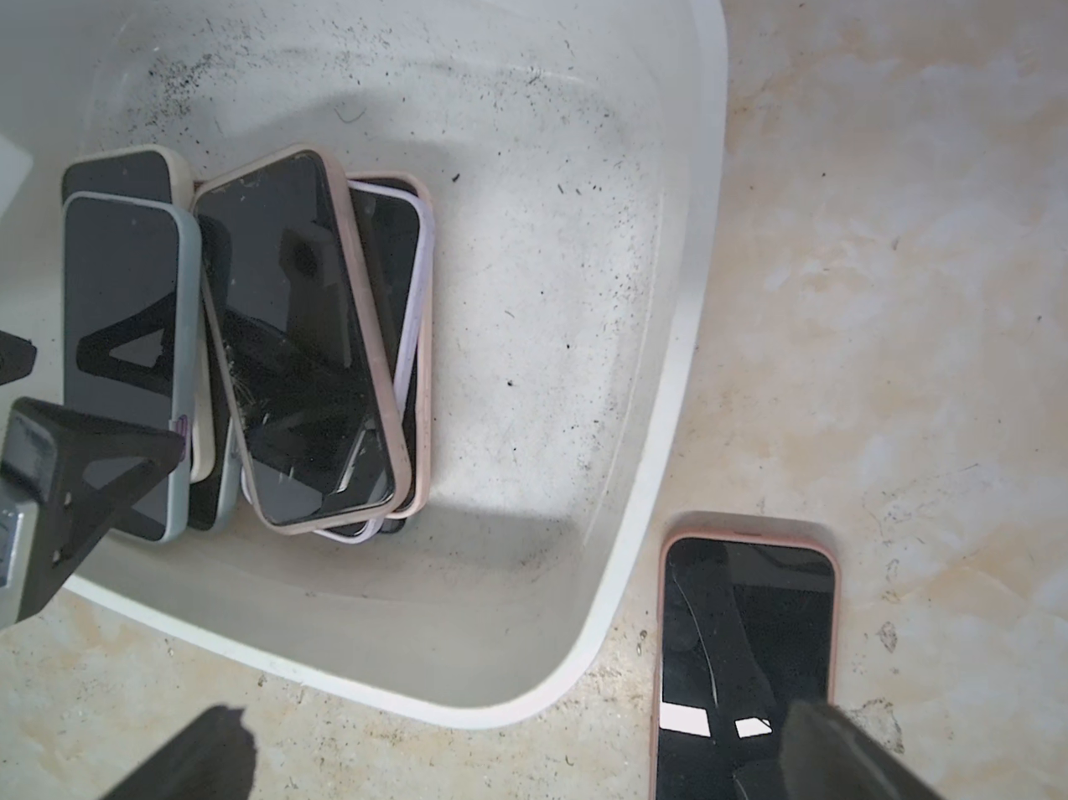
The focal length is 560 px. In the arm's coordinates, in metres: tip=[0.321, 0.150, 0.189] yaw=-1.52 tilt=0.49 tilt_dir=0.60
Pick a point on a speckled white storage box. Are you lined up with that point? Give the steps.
Speckled white storage box: at (461, 21)
Going straight down, the gripper lands at: (602, 535)
Offset right in the picture ~ -0.079 m
Offset up in the picture ~ 0.202 m
Picture right, in the arm's axes = (cos(yaw), sin(yaw)) = (cos(-1.52), sin(-1.52)) = (0.051, -0.999)
Picture up, in the arm's axes = (-sin(yaw), cos(yaw)) = (0.999, 0.051)
Move = offset right * picture right + offset up * picture up = -0.079 * (0.051, -0.999) + 0.202 * (0.999, 0.051) = (0.198, 0.089) m
Goal = tip + move = (0.321, 0.150) + (0.198, 0.089) = (0.519, 0.239) m
Distance to move = sqrt(0.198**2 + 0.089**2) = 0.217 m
Lined up (within 0.02 m)? 0.217 >= 0.02, so no
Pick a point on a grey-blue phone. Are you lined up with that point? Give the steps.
Grey-blue phone: at (132, 245)
Going straight down, the gripper lands at: (602, 535)
Offset right in the picture ~ -0.214 m
Offset up in the picture ~ 0.101 m
Picture right, in the arm's axes = (cos(yaw), sin(yaw)) = (cos(-1.52), sin(-1.52)) = (0.051, -0.999)
Picture up, in the arm's axes = (-sin(yaw), cos(yaw)) = (0.999, 0.051)
Move = offset right * picture right + offset up * picture up = -0.214 * (0.051, -0.999) + 0.101 * (0.999, 0.051) = (0.090, 0.219) m
Goal = tip + move = (0.321, 0.150) + (0.090, 0.219) = (0.411, 0.369) m
Distance to move = sqrt(0.090**2 + 0.219**2) = 0.237 m
Lined up (within 0.02 m)? 0.237 >= 0.02, so no
